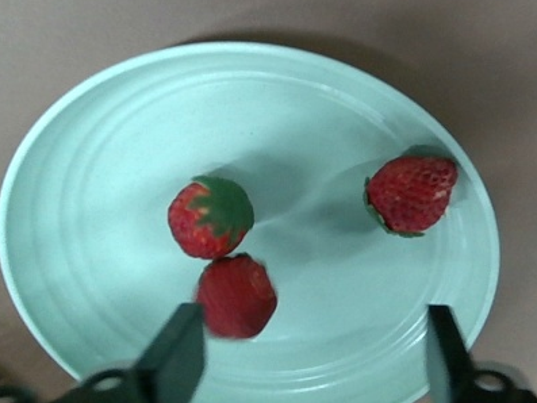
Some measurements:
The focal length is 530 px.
### The plate at <75, 165> is the target. How far do I shift sideways and vertically to align?
9.6 centimetres left, 4.4 centimetres up

### Teleop check — nudging the hand 2 centimetres forward, would it still be short of the plate at <75, 165>?
yes

